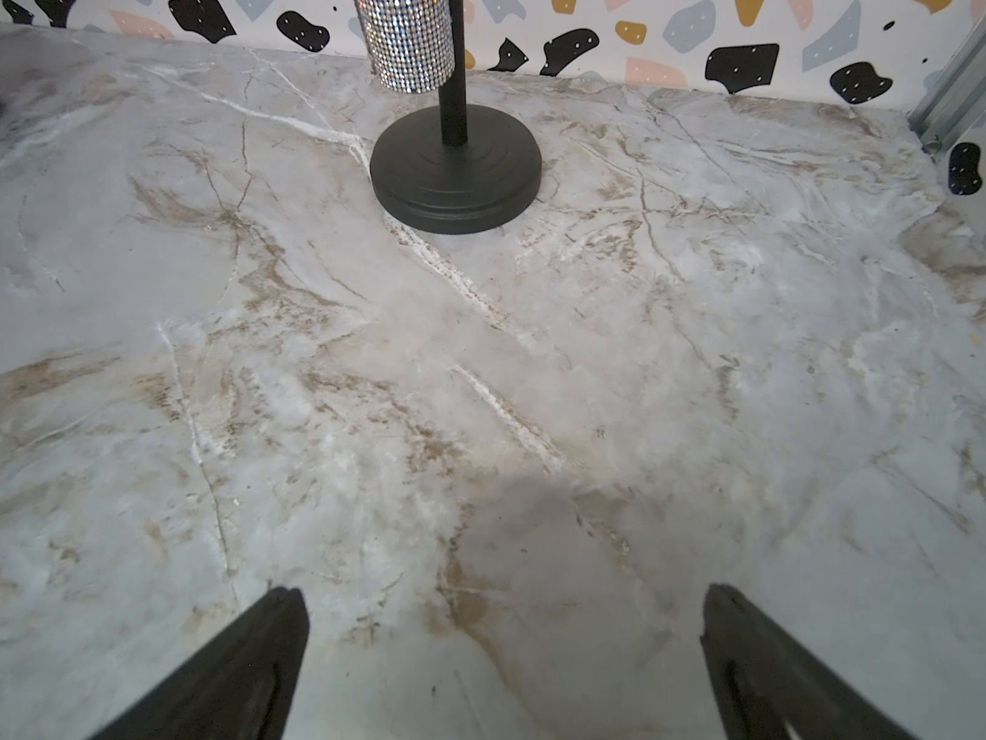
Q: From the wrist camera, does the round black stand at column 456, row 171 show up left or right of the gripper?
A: Left.
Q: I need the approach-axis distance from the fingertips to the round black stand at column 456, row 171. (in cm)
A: About 21.3 centimetres.
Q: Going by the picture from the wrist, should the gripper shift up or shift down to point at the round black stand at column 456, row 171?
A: Up.
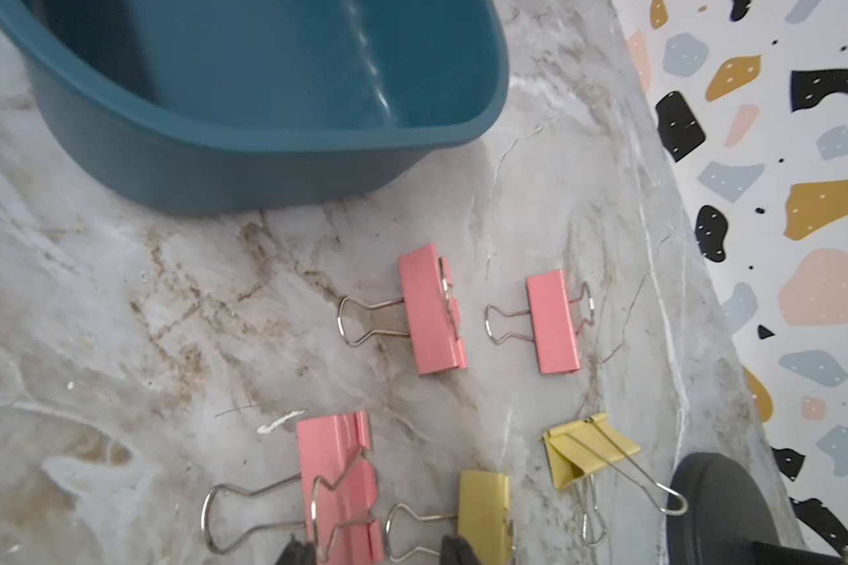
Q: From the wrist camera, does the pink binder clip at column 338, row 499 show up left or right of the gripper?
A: Left.
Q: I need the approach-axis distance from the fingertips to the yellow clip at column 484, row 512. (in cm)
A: About 6.3 centimetres.
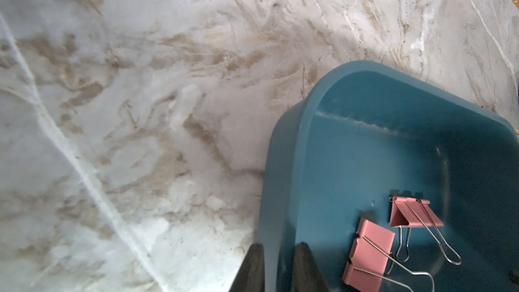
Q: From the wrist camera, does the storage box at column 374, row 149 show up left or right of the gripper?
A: Right.
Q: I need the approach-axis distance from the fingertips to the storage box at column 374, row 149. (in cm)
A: About 10.8 centimetres.
